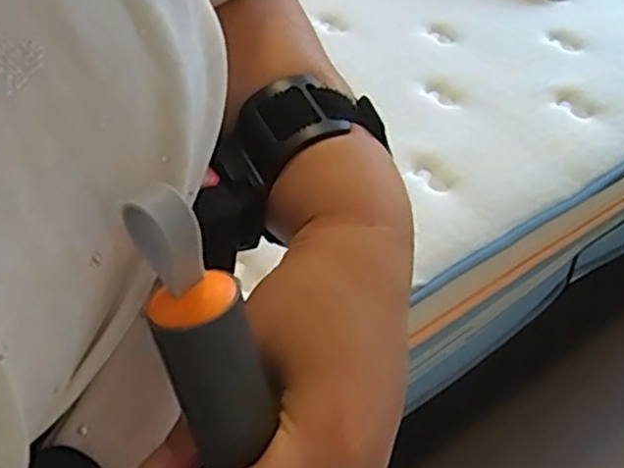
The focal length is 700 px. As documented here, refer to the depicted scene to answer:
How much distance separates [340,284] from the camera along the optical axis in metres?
0.236

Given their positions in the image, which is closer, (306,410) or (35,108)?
(35,108)

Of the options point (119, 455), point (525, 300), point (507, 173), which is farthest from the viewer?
point (525, 300)

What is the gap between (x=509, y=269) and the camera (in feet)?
2.886

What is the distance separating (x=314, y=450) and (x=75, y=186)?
104 mm

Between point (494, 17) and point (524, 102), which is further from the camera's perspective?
point (494, 17)

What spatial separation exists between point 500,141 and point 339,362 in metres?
0.780

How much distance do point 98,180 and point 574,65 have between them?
1.059 metres

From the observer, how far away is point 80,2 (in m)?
0.187

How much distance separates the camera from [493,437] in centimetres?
145.1

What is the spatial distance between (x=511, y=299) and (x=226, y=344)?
31.51 inches

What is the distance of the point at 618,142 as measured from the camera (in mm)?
939

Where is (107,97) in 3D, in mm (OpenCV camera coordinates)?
(-54, -37, 194)

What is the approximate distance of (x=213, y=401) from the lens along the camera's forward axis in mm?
218

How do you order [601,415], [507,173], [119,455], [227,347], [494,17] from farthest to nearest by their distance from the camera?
[601,415] > [494,17] > [507,173] > [119,455] > [227,347]

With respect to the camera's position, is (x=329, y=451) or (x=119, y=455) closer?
(x=329, y=451)

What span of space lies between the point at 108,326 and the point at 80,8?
9.0 cm

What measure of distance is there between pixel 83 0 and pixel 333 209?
106mm

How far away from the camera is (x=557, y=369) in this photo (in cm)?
142.2

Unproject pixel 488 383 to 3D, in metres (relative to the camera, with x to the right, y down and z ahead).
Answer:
(0.352, 0.294, 1.386)

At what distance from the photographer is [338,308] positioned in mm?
231

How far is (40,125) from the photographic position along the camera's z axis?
183 millimetres

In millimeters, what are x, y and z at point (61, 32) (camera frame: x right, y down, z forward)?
(-64, -52, 184)
